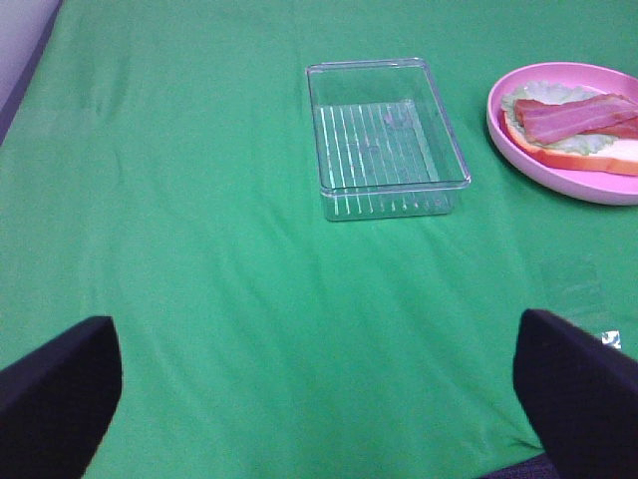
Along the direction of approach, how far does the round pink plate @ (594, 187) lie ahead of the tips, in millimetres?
About 326 mm.
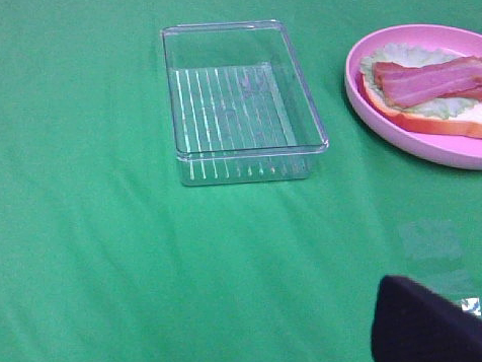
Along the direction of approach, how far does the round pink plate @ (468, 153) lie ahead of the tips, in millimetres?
About 324 mm.
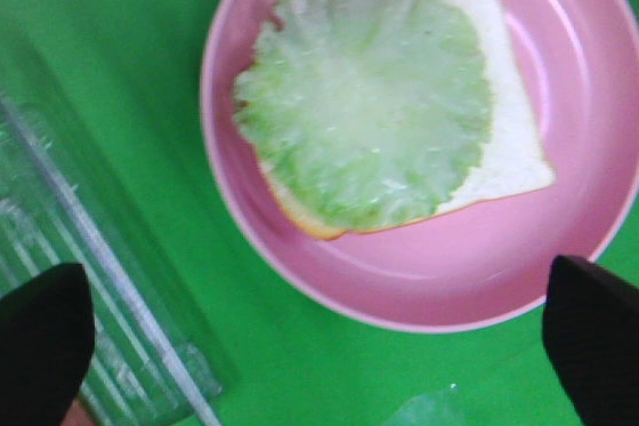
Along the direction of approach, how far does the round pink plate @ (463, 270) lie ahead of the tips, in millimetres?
About 143 mm.
